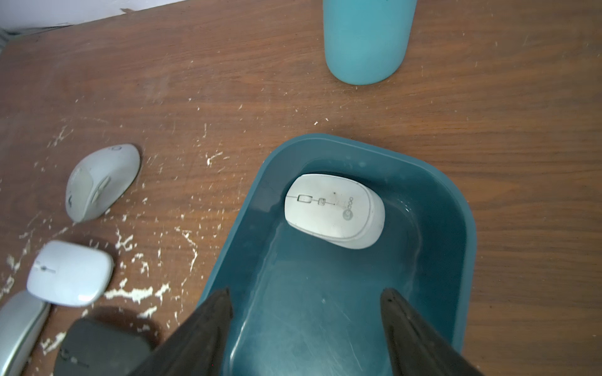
the white mouse at <333, 208> aperture needed - 5.7 centimetres
longest extent of the white mouse at <333, 208> - 9.6 centimetres
measured depth of the white mouse at <333, 208> - 19.1 centimetres
